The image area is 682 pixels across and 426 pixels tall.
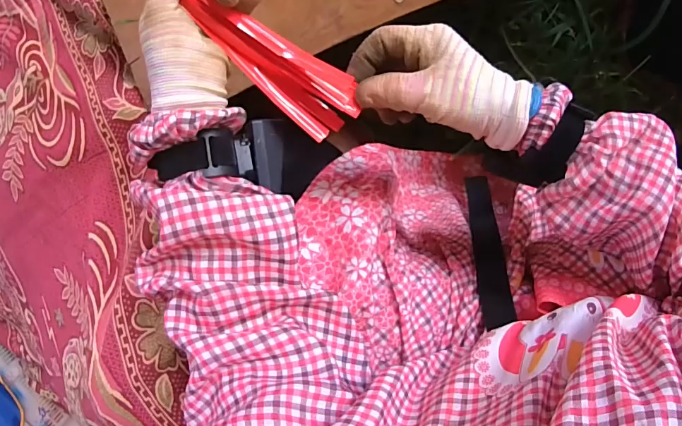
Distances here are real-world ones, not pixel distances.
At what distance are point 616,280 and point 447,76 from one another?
0.241m

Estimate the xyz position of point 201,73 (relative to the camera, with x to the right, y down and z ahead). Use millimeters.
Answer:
(-104, -101, 296)

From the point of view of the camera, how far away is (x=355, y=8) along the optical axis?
15.43 inches

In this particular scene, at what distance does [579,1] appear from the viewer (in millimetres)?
499

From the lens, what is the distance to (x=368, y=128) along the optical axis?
2.353ft

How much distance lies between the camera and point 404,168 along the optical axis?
589mm

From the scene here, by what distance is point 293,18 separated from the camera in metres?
0.411

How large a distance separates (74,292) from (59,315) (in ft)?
0.241

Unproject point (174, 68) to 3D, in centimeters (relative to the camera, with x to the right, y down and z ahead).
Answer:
(-12.0, -10.2, 28.2)

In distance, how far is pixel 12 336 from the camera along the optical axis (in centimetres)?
84.5

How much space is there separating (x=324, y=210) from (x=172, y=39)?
0.198 meters

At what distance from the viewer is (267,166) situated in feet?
1.129

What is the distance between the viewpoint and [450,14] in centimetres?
58.6

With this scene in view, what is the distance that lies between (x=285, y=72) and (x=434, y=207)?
0.310m

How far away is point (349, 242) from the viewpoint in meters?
0.369

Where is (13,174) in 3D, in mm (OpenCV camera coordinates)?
(-475, -45, 493)
